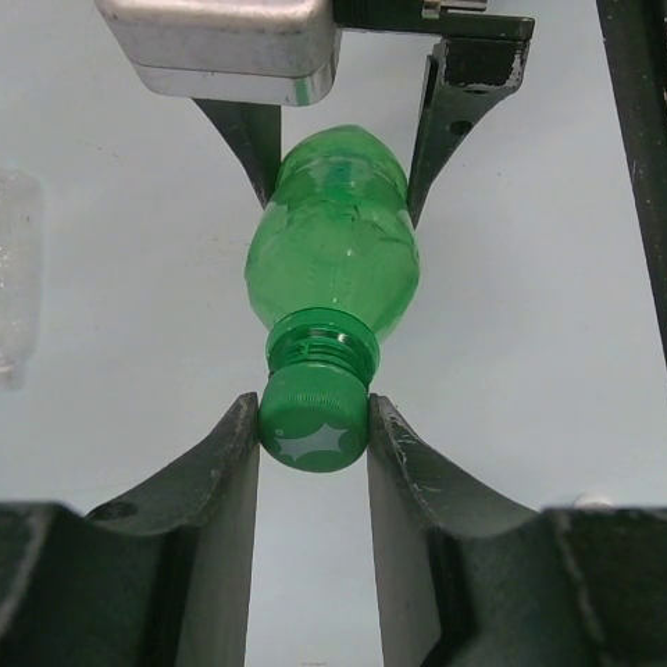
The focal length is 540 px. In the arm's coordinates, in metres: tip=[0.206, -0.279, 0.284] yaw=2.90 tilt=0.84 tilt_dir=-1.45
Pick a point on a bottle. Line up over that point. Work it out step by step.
Bottle: at (332, 274)
Going straight down, the gripper lands at: (316, 401)
Offset right in the image ≈ -0.003 m
Offset up in the image ≈ 0.034 m
Image right, in the arm's axes = (cos(yaw), sin(yaw)) = (cos(2.90), sin(2.90)) = (-0.971, 0.239)
Image up, in the arm's axes = (-sin(yaw), cos(yaw)) = (-0.239, -0.971)
Move = offset right · image right + offset up · image up = -0.003 · (-0.971, 0.239) + 0.034 · (-0.239, -0.971) = (-0.005, -0.034) m
Goal = tip + move = (0.206, -0.279) + (-0.005, -0.034) = (0.201, -0.313) m
Distance to move = √((-0.005)² + (-0.034)²) = 0.034 m
Lined up before moving (within 0.02 m)? 0.034 ≥ 0.02, so no
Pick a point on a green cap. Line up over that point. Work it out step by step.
Green cap: at (313, 409)
Going straight down, the gripper lands at: (316, 401)
Offset right in the image ≈ 0.005 m
Offset up in the image ≈ 0.001 m
Image right, in the arm's axes = (cos(yaw), sin(yaw)) = (cos(2.90), sin(2.90)) = (-0.971, 0.239)
Image up, in the arm's axes = (-sin(yaw), cos(yaw)) = (-0.239, -0.971)
Move = offset right · image right + offset up · image up = 0.005 · (-0.971, 0.239) + 0.001 · (-0.239, -0.971) = (-0.005, 0.000) m
Goal = tip + move = (0.206, -0.279) + (-0.005, 0.000) = (0.201, -0.279) m
Distance to move = √((-0.005)² + 0.000²) = 0.005 m
Lined up before moving (within 0.02 m)? 0.005 < 0.02, so yes
